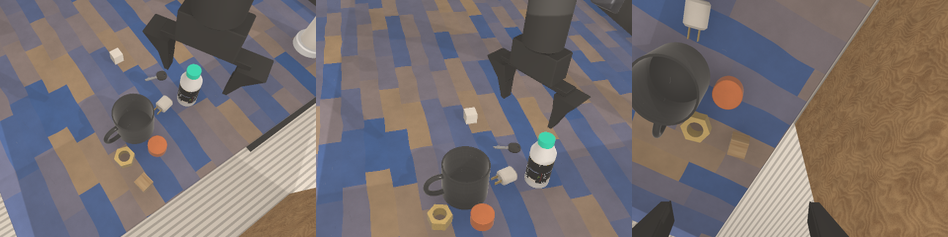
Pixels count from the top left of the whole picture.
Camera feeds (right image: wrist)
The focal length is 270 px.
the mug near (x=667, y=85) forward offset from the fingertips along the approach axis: 0.265 m
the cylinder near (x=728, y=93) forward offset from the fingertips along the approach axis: 0.245 m
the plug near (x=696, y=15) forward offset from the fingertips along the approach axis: 0.244 m
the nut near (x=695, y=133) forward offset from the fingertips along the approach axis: 0.261 m
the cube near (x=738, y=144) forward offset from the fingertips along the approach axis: 0.243 m
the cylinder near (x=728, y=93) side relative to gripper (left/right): left
